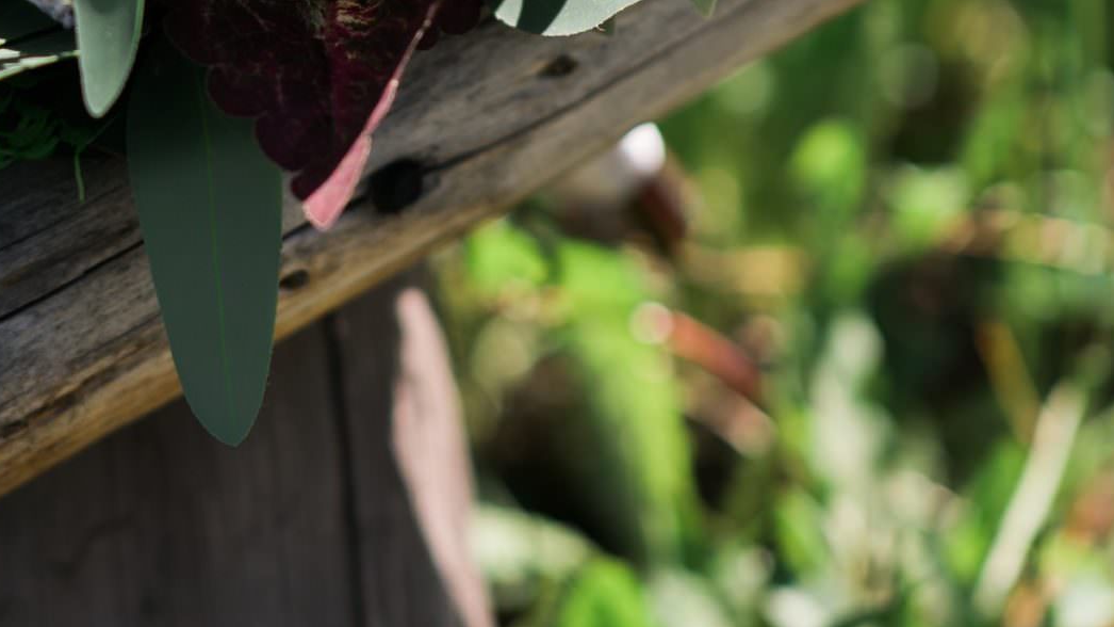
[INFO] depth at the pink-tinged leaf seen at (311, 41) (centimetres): 53.5
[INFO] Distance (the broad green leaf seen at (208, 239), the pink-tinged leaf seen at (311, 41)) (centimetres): 4.8
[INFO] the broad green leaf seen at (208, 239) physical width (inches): 1.1
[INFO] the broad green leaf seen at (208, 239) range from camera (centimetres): 53.0
